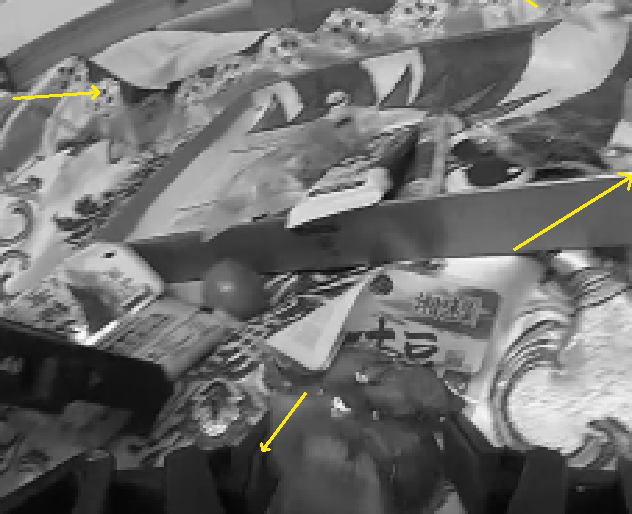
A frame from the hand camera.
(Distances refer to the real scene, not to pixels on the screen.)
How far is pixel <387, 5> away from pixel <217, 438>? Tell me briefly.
Roughly 44 cm.
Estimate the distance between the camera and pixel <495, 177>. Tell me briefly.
27 cm, roughly.
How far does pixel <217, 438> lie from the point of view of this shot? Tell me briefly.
Maybe 17 cm.
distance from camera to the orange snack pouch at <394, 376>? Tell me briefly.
14 cm, roughly.
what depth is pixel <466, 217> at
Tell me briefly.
Close to 21 cm.
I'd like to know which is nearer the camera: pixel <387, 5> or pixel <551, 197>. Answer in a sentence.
Pixel <551, 197> is nearer the lens.
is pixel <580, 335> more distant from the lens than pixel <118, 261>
no
